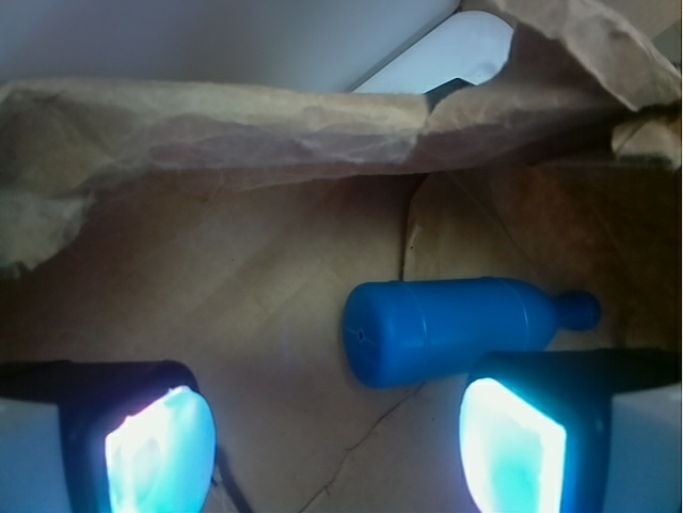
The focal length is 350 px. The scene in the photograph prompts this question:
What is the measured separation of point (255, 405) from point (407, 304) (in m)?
0.07

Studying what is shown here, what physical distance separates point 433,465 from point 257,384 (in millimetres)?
78

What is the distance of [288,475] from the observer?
12.8 cm

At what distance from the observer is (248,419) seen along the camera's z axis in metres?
0.13

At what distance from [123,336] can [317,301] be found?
6.8cm

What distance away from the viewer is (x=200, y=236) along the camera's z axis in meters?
0.12

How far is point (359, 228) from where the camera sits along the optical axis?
14.3 cm

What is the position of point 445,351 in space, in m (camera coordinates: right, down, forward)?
(0.037, 0.027, 0.106)

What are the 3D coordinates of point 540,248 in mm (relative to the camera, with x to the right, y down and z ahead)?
(92, -6, 146)

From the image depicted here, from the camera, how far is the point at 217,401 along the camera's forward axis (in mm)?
127

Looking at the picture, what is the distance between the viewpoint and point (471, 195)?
14.8 cm

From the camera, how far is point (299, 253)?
5.41 inches

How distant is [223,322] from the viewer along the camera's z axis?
12.7cm

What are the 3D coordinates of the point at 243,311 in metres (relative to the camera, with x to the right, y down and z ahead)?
(-0.030, 0.018, 0.130)

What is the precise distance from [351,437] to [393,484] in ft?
0.08

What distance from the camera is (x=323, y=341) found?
136 millimetres

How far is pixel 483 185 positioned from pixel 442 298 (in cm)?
6.4

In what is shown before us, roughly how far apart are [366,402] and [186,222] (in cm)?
9.5
